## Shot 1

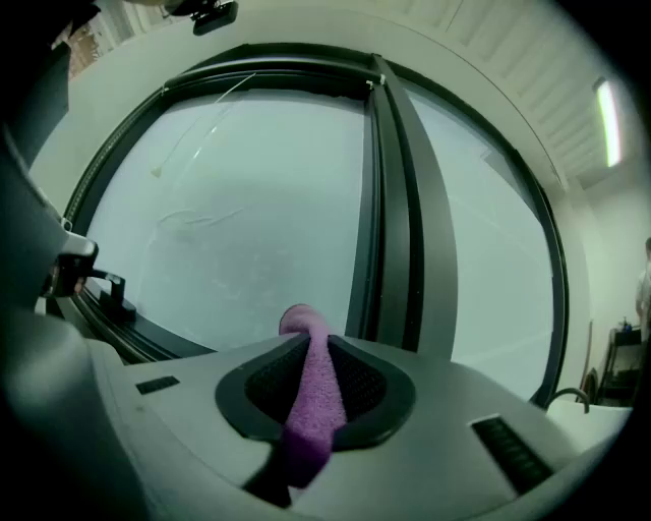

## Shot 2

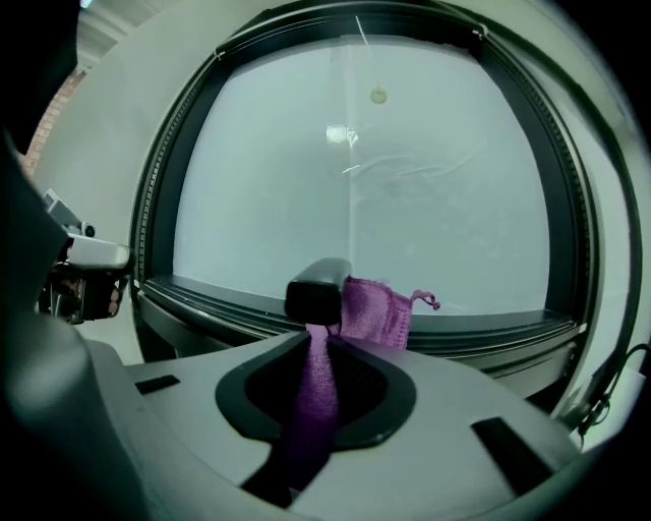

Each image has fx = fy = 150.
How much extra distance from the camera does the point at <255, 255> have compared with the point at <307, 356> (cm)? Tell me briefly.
By about 13.2 centimetres.
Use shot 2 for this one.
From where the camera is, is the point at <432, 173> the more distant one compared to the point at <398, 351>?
Yes.
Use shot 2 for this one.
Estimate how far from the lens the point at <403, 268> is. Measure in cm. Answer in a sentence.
I'd say 18.2 centimetres.
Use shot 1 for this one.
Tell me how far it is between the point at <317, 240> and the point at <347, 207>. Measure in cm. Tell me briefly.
~7.8 centimetres
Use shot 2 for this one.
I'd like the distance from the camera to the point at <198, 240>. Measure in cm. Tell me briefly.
Roughly 26.1 centimetres.
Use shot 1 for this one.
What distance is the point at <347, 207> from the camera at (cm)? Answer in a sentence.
It's roughly 25.1 centimetres from the lens.
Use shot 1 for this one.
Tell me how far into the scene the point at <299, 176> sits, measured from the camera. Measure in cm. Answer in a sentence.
It's roughly 25.6 centimetres from the lens.
